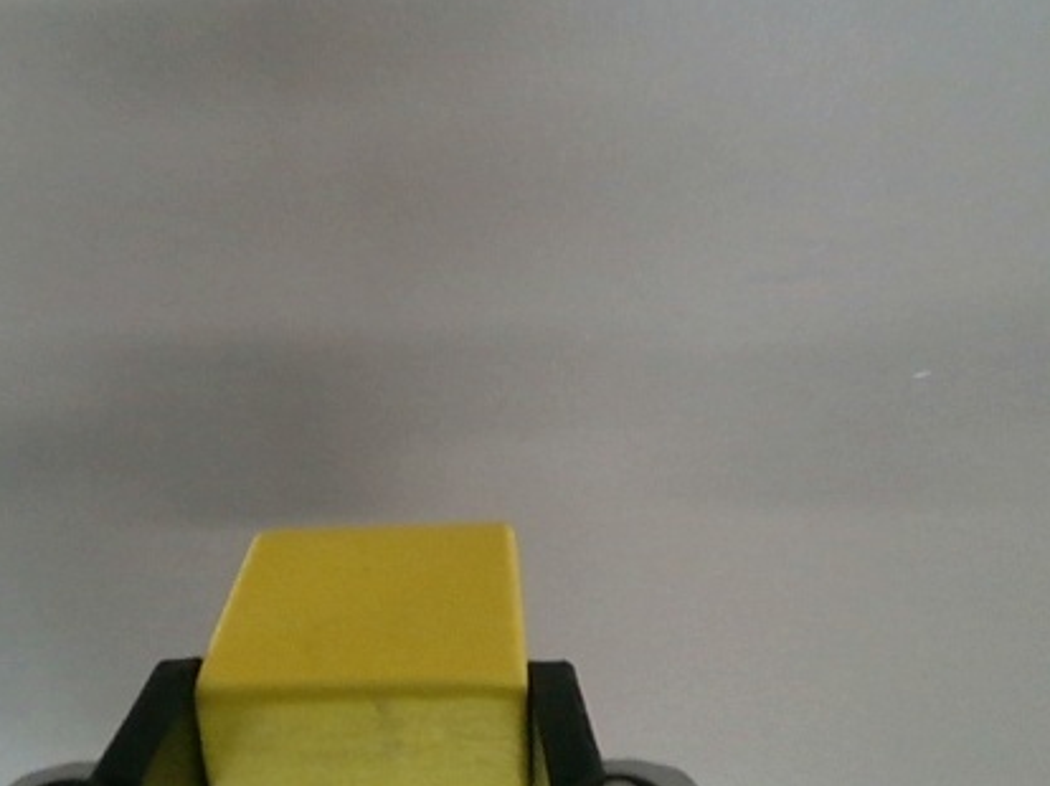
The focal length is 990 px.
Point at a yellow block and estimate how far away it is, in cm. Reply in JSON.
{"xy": [363, 736], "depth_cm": 13.8}
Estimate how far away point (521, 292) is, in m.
0.28
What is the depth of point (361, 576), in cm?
16.6
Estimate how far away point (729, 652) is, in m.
0.33
